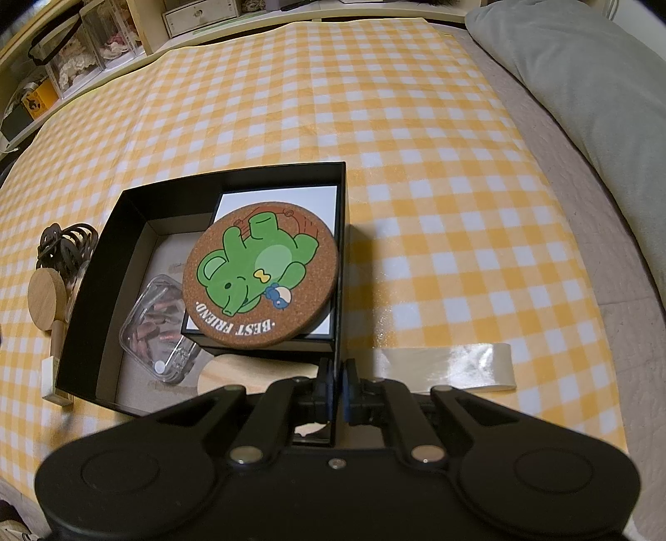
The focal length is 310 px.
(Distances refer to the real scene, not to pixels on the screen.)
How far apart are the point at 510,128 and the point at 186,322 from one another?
1.271 feet

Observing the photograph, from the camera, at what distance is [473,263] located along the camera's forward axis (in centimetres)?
23.1

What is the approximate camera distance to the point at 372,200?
0.852 feet

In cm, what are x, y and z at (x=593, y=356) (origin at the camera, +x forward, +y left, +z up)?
(18.8, -21.0, -5.5)

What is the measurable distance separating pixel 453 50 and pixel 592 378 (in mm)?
493

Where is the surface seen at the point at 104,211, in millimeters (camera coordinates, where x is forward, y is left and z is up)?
(288, 287, 95)

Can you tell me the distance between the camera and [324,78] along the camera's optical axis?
33.5cm

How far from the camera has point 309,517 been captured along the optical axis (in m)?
0.040

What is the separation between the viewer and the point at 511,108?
12.29 inches

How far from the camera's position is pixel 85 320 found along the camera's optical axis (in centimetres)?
17.3

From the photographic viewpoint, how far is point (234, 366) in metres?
0.183

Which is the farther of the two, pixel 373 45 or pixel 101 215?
pixel 373 45

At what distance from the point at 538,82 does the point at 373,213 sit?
33.0 centimetres

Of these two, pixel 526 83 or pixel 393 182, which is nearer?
pixel 393 182

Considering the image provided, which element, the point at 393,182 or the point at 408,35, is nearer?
the point at 393,182

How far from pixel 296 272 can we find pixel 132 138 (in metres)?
0.373

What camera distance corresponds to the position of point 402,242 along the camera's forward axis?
243 millimetres

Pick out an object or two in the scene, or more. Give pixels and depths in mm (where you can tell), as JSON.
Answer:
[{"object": "green-bear cork coaster", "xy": [260, 273], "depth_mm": 172}, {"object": "black box", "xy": [125, 233], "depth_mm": 218}, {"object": "grey pillow", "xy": [583, 83]}, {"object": "wooden disc", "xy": [250, 371], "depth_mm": 181}, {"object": "smaller white-topped box", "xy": [275, 195], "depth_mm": 206}]
